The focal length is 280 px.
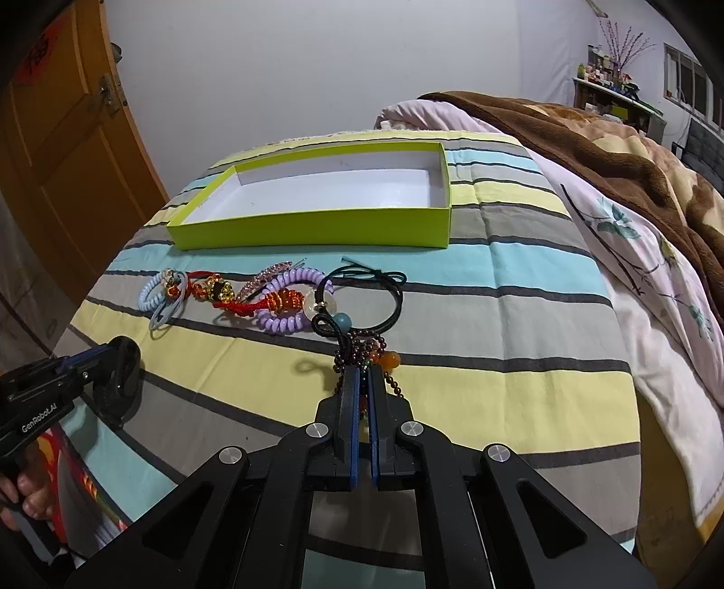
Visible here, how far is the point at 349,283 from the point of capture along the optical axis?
7.44 inches

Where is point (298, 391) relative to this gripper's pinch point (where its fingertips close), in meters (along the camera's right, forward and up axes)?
(-0.034, 0.014, -0.010)

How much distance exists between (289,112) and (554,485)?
145.4 cm

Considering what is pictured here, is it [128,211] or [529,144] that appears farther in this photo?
[128,211]

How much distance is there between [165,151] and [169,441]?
1.461 m

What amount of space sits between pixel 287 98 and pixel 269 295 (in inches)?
50.87

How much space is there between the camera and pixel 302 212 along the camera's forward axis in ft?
0.641

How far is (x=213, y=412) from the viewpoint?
0.138 metres

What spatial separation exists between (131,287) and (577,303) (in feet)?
1.384

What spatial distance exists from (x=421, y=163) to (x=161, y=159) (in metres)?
1.401

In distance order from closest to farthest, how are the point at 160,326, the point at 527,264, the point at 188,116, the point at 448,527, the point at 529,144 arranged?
the point at 448,527 < the point at 527,264 < the point at 160,326 < the point at 529,144 < the point at 188,116

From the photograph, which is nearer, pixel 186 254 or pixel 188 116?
pixel 186 254

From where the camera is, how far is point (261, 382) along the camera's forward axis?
0.489ft

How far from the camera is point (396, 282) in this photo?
18.2 cm

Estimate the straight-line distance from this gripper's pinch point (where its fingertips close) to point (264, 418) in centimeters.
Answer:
5.8

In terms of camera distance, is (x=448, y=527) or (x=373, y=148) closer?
(x=448, y=527)

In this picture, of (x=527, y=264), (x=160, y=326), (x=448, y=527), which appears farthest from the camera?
(x=160, y=326)

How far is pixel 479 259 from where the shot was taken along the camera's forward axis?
185 mm

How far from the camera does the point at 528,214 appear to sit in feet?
0.678

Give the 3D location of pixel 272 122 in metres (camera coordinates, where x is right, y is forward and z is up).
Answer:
(-0.416, 1.071, 0.863)

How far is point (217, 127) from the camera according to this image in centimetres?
99.6

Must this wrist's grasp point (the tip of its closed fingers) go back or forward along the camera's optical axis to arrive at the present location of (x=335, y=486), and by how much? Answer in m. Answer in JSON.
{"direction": "back", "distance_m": 0.069}

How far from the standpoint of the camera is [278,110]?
1.036m

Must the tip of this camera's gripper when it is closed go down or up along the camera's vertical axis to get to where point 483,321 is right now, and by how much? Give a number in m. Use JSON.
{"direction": "up", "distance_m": 0.027}

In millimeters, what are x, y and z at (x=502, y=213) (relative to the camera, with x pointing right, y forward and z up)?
(125, 211, 80)

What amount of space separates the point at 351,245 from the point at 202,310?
0.130 meters

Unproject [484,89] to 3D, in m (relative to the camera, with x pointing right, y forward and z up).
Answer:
(0.729, 1.146, 1.254)
